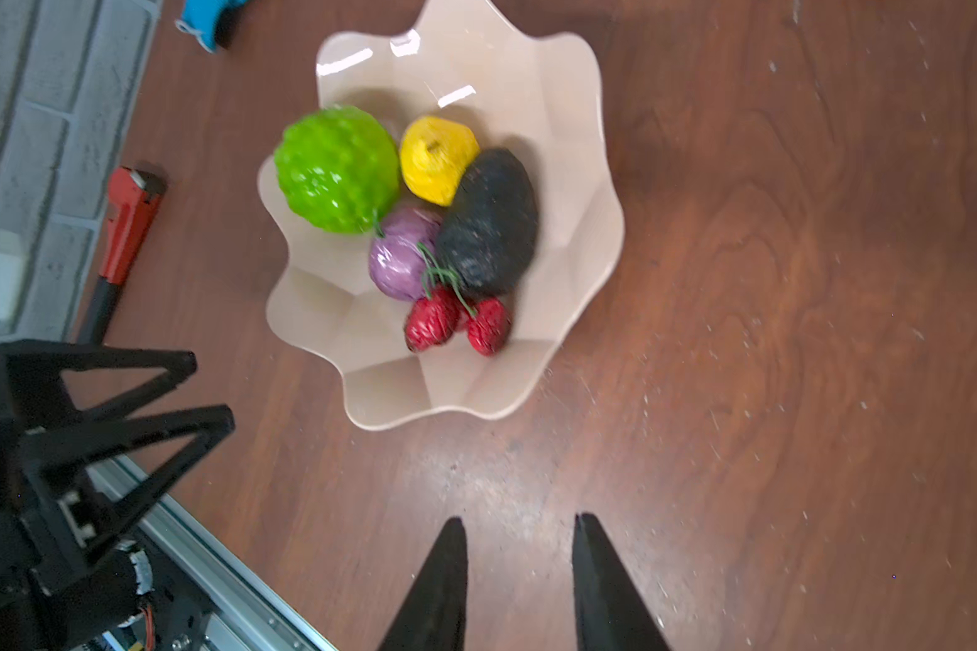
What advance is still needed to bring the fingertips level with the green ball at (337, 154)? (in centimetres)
19.9cm
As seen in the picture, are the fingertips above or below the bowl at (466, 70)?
below
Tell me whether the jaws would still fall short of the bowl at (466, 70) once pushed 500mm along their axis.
no
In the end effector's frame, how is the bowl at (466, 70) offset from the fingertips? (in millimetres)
33mm to the left, then 87mm up, then 258mm forward
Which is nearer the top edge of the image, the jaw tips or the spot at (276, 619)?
the jaw tips
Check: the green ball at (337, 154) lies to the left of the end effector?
yes
